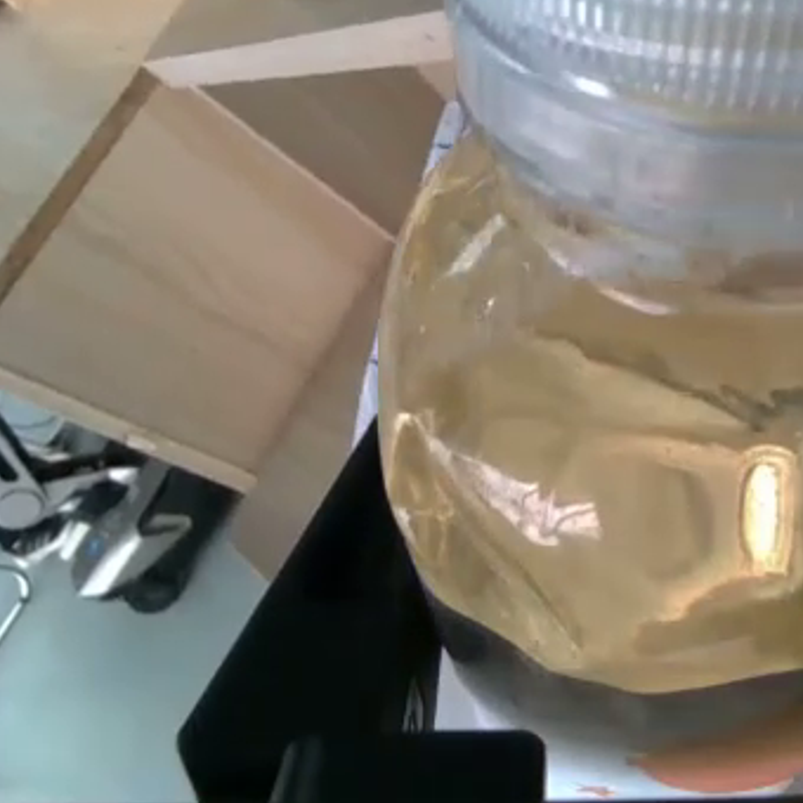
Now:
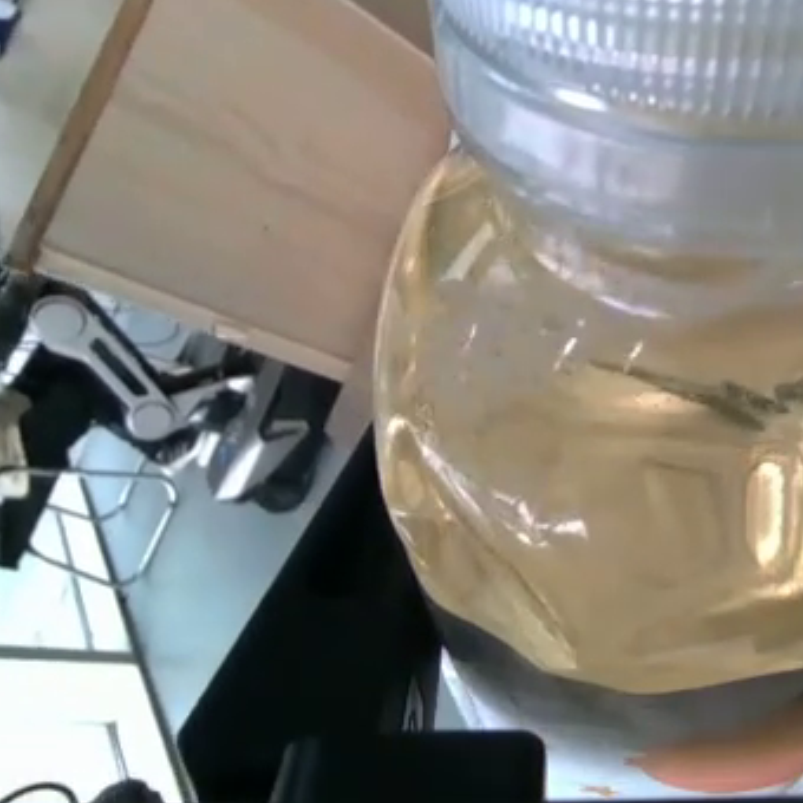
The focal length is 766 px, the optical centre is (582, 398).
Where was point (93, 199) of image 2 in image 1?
[25, 314]
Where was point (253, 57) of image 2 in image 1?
[198, 200]
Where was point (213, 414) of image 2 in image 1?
[87, 504]
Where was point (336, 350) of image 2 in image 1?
[240, 462]
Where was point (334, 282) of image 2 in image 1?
[248, 400]
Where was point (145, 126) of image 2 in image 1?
[86, 252]
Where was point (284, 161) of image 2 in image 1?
[214, 290]
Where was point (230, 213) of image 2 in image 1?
[156, 333]
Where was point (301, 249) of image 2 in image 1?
[220, 369]
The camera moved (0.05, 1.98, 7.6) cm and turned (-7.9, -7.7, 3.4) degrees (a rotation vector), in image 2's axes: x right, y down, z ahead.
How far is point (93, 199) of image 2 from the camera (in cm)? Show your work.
Same point in image 1: (25, 314)
Lens distortion: too large to triangulate
Depth by eye ≈ 56.4 cm
